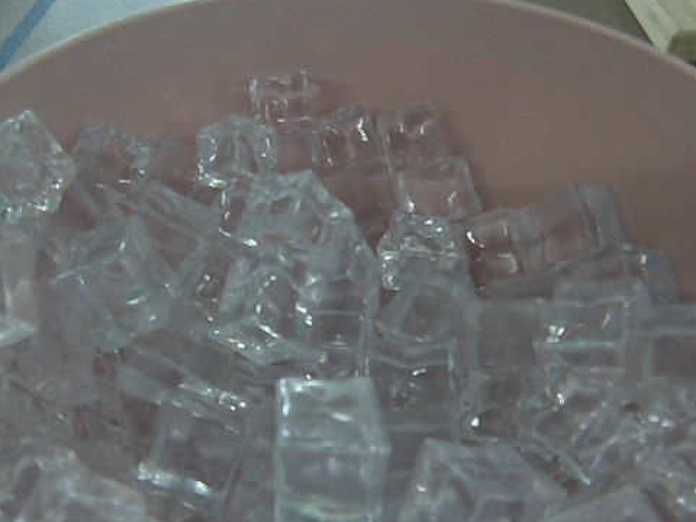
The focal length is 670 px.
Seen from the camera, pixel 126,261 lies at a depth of 6.6 in.
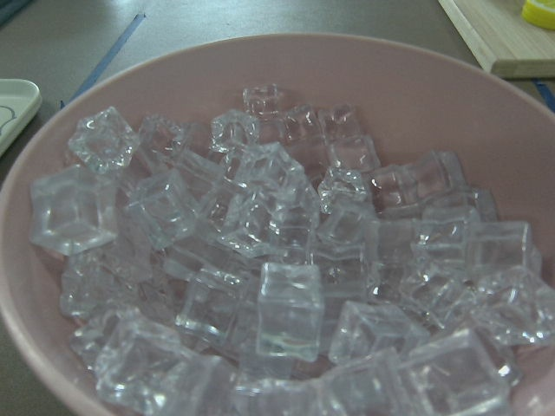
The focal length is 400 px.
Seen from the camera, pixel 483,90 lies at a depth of 7.3 in.
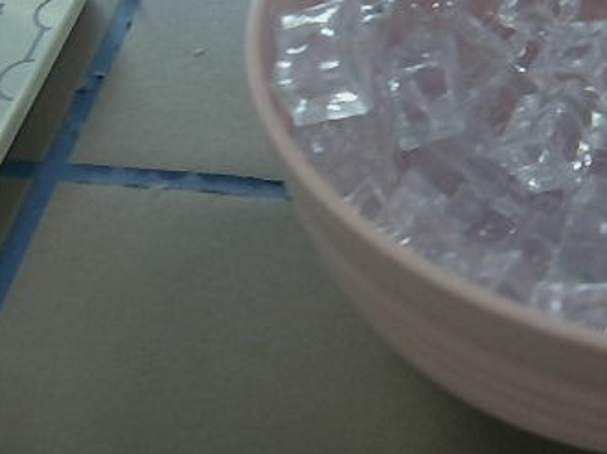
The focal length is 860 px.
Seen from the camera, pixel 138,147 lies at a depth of 13.1 in.
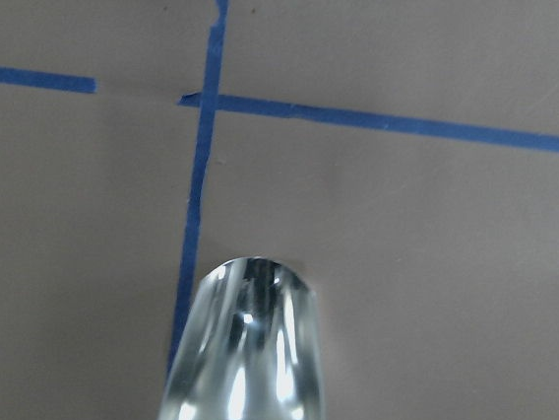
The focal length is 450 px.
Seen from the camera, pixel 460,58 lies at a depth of 11.5 in.
